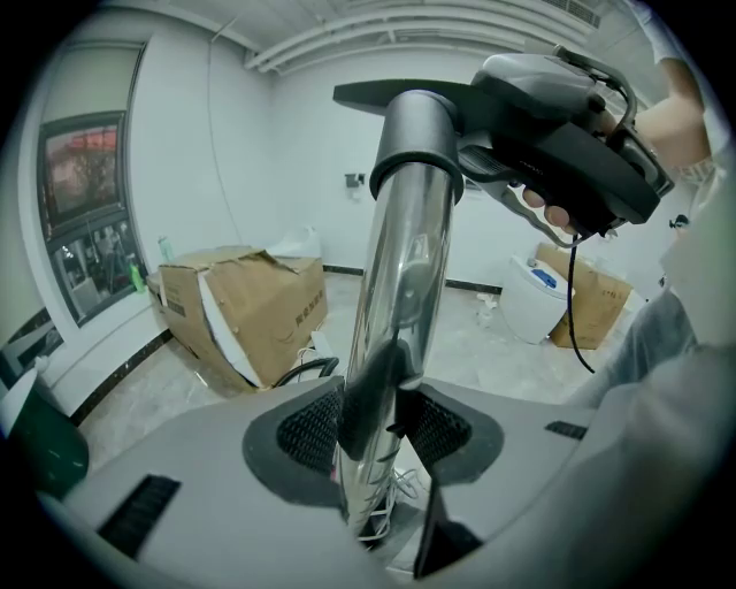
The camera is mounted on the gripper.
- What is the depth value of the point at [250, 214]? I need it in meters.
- It's about 1.52 m away.
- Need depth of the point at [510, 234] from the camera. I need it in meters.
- I'd say 1.40 m.
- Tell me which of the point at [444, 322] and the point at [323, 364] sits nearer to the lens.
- The point at [323, 364], it seems.
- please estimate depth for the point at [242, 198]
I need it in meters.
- 1.38 m, roughly.
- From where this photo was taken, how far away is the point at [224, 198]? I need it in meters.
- 1.21 m from the camera.
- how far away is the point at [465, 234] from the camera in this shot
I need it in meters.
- About 1.53 m from the camera.
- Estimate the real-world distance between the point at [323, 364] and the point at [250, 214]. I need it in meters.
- I'd say 1.69 m.
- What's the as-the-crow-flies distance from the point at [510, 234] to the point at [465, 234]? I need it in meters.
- Looks like 0.47 m.
